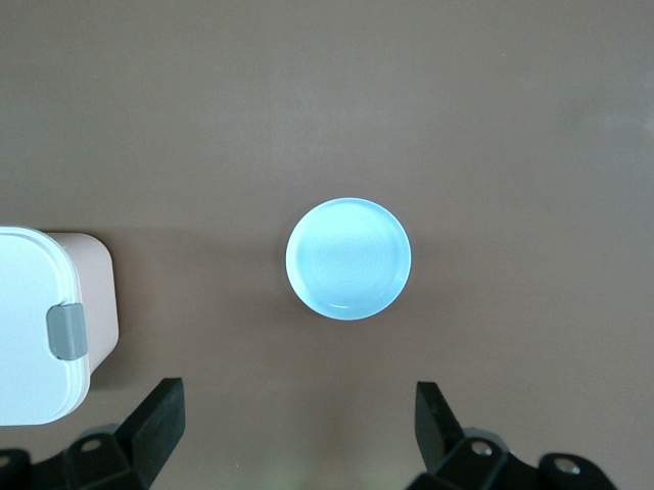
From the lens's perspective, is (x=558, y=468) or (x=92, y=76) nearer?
(x=558, y=468)

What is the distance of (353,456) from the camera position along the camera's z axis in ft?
2.160

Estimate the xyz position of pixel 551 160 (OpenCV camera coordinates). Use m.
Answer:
(0.329, -0.128, 0.582)

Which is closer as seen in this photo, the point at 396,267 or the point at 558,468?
the point at 558,468

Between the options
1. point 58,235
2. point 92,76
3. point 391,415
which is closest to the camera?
point 58,235

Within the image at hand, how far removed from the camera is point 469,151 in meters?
0.577

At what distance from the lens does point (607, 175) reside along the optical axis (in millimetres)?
588

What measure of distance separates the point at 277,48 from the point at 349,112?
0.438 feet

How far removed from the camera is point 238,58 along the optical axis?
21.60 inches

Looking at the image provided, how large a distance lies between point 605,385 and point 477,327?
9.63 inches

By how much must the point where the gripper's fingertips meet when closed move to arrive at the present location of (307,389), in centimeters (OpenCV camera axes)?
(-2.5, 17.1, 47.2)

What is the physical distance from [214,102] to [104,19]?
0.181 meters

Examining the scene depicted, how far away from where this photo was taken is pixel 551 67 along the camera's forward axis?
0.560 m

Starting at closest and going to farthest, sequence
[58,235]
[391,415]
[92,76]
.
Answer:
[58,235] → [92,76] → [391,415]

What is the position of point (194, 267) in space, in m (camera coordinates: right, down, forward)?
(-0.204, 0.032, 0.598)

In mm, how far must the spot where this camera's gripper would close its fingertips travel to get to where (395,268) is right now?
447

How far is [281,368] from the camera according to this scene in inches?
24.75

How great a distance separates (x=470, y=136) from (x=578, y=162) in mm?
170

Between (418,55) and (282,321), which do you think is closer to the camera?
(418,55)

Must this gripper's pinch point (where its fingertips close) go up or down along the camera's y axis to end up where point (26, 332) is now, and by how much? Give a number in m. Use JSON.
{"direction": "down", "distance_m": 0.038}

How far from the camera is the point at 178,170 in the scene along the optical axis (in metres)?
0.573

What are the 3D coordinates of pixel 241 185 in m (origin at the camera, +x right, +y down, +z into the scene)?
(-0.129, -0.090, 0.579)

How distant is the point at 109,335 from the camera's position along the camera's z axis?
0.568m

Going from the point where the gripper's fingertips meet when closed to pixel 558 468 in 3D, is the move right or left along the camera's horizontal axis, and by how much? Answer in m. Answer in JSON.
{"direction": "right", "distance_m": 0.067}

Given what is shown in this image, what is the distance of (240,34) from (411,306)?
46.7 cm

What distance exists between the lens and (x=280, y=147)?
0.571m

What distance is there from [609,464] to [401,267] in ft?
1.679
